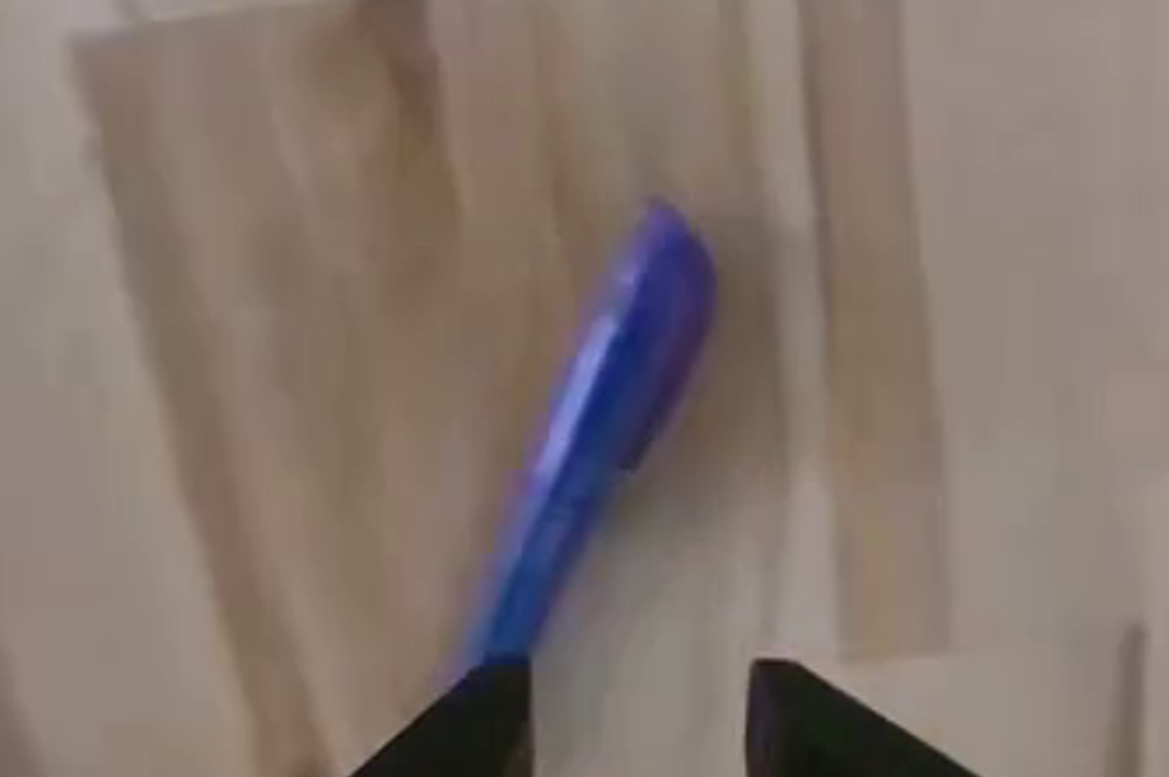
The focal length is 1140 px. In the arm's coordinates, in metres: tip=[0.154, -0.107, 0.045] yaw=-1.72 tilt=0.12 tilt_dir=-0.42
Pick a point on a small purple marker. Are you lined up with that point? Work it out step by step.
Small purple marker: pixel (596, 425)
Where the gripper would land: (618, 568)
Offset right in the image ≈ -0.003 m
Offset up in the image ≈ 0.021 m
Image right, in the arm's axes = (cos(yaw), sin(yaw)) = (cos(-1.72), sin(-1.72)) = (-0.149, -0.989)
Image up, in the arm's axes = (-sin(yaw), cos(yaw)) = (0.989, -0.149)
Move = offset right · image right + offset up · image up = -0.003 · (-0.149, -0.989) + 0.021 · (0.989, -0.149) = (0.021, 0.000) m
Target = tip + move = (0.154, -0.107) + (0.021, 0.000) = (0.175, -0.107) m
Distance to move = √(0.021² + 0.000²) = 0.021 m
Lined up (within 0.02 m)? 0.021 ≥ 0.02, so no
